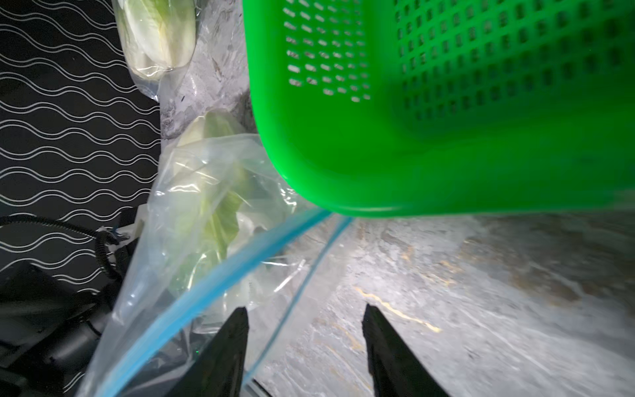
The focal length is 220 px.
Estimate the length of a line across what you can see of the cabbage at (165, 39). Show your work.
True size ≈ 13.4 cm
Edges: (120, 39), (195, 39)
Size in pixels = 195 − 120 = 75 px
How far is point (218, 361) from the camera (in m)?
0.07
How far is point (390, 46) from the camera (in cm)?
16.3
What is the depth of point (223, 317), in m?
0.28
